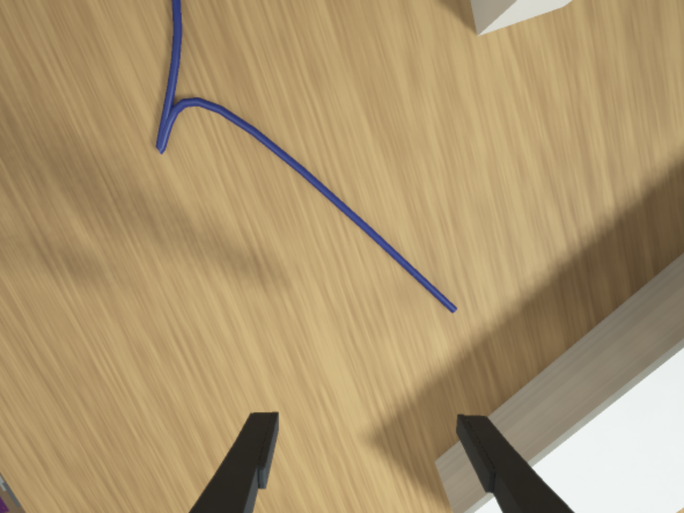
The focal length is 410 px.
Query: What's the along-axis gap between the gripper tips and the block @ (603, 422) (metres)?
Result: 0.023 m
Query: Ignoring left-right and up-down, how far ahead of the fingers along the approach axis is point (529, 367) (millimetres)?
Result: 57 mm
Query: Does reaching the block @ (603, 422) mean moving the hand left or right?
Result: right
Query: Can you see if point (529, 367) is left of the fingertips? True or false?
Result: false
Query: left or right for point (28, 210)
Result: left
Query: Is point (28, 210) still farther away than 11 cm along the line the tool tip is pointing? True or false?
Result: false
